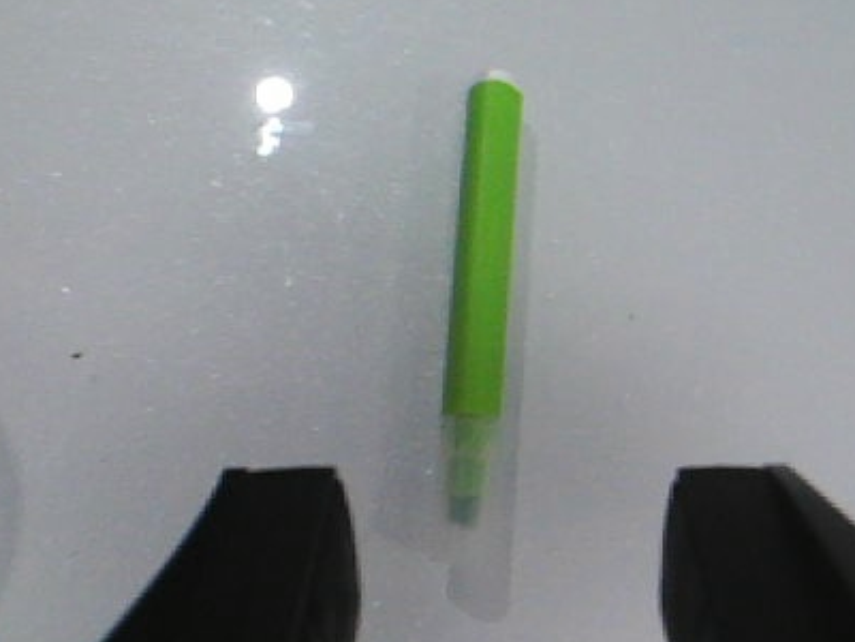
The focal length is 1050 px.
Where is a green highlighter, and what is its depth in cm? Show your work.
Position in the image: (482, 281)
Edge pixels: (463, 525), (500, 73)
Apparent size = √((500 - 463)² + (525 - 73)²) = 454 px
Actual size ≈ 12.3 cm
Depth = focal length · actual size / apparent size = 1050 · 12.3 / 454 = 28.4 cm
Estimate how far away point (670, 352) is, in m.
0.282
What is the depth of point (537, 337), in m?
0.285
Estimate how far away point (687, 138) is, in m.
0.303
